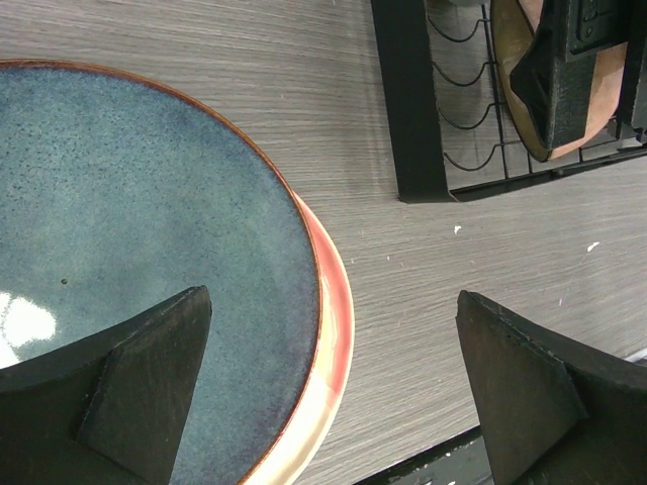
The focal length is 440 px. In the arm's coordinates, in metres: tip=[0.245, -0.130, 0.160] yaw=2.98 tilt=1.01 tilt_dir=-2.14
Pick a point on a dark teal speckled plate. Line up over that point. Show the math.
Dark teal speckled plate: at (99, 197)
Spot straight below the gripper: (242, 282)
Error right in the picture: about -0.064 m
Error up in the picture: about 0.039 m
Picture right, in the arm's axes = (cos(yaw), sin(yaw)) = (cos(2.98), sin(2.98)) = (-0.987, 0.161)
Picture up, in the arm's axes = (-sin(yaw), cos(yaw)) = (-0.161, -0.987)
Move = error right * picture right + error up * picture up = -0.064 * (-0.987, 0.161) + 0.039 * (-0.161, -0.987) = (0.057, -0.049) m
Target = tip + move = (0.245, -0.130) + (0.057, -0.049) = (0.302, -0.179) m
Distance to move = sqrt(0.057^2 + (-0.049)^2) = 0.075 m
Lined up before the move (within 0.02 m)? 0.075 >= 0.02, so no
